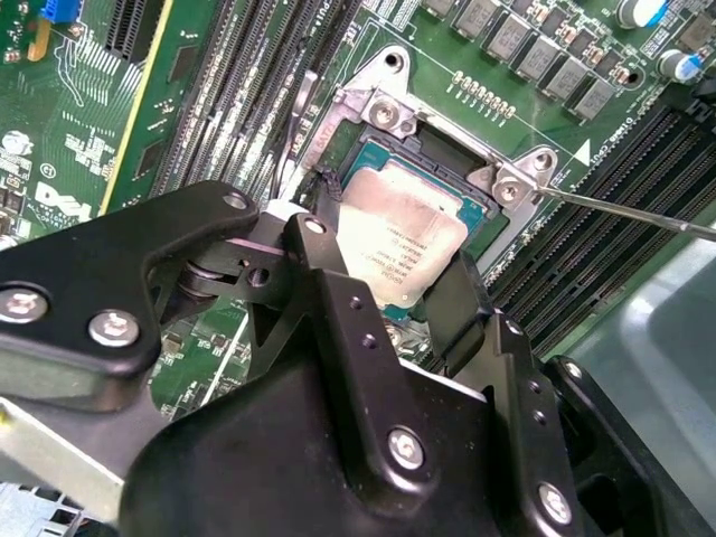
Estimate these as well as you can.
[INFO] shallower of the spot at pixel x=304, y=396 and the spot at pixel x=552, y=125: spot at pixel x=304, y=396
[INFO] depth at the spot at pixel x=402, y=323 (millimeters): 170
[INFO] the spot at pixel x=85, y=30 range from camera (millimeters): 127
